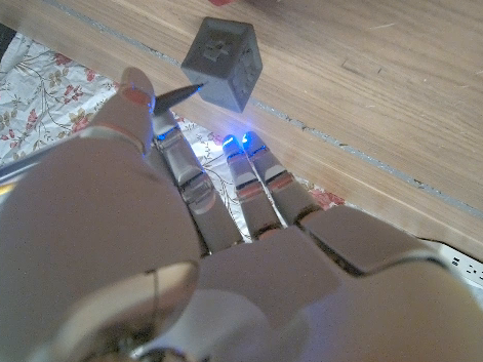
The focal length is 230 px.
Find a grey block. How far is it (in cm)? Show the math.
Position in the image: (223, 64)
Edge pixels: (191, 45), (258, 76)
Apparent size = √((258 - 191)² + (76 - 45)²) = 74 px
Real size ≈ 7.2 cm
Depth = focal length × real size / apparent size = 230 × 7.2 / 74 = 22.4 cm
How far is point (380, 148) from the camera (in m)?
0.284
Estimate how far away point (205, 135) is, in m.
0.598
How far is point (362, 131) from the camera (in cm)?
27.2
